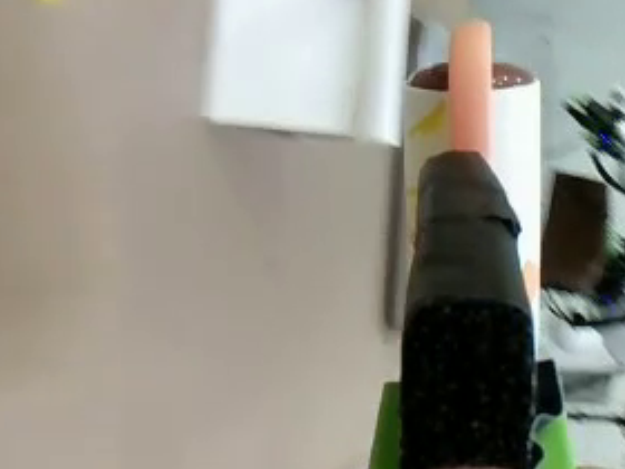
Depth check: is the spot at pixel column 501, row 273 in front of the spot at pixel column 277, row 434 from the camera's point of view? Answer in JSON.
=> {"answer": true}
How far into the scene is the spot at pixel column 351, row 342, counting from the camera? Measure in millimeters. Answer in JSON.
=> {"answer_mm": 736}
What's the camera's distance to the spot at pixel column 99, row 427? Measure in millimeters. Answer in JSON.
=> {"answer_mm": 354}
